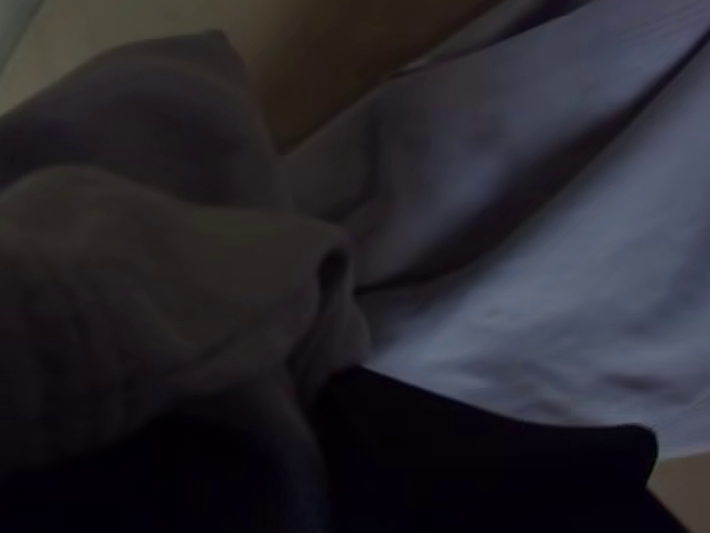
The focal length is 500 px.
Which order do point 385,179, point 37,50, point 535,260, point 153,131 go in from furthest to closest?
point 37,50
point 385,179
point 535,260
point 153,131

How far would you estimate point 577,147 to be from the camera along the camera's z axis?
7.09 inches

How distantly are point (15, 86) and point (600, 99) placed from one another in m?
0.396

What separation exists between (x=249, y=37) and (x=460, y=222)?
0.135 meters

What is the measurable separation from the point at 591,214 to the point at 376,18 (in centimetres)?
12.0

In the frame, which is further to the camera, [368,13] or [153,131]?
[368,13]

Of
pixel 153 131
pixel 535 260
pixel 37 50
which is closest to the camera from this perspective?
pixel 153 131

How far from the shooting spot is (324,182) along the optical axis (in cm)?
22.0

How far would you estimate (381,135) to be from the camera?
0.206 meters

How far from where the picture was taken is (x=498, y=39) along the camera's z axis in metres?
0.180

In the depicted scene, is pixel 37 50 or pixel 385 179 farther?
pixel 37 50

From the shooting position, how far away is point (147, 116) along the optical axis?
98 millimetres

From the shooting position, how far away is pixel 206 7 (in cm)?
22.9

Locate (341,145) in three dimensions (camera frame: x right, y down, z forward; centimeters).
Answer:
(-0.5, -5.2, 21.5)

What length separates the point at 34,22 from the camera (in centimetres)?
29.0

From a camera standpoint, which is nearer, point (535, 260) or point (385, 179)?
point (535, 260)

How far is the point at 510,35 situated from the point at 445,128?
48mm

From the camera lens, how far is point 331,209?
219mm

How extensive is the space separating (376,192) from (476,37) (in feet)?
0.254

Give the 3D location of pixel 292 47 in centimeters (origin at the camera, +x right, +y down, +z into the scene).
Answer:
(-2.7, -10.2, 21.7)

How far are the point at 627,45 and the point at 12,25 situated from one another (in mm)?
389

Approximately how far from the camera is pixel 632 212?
17.4cm

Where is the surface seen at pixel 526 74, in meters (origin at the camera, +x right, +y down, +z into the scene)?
(0.069, -0.072, 0.177)
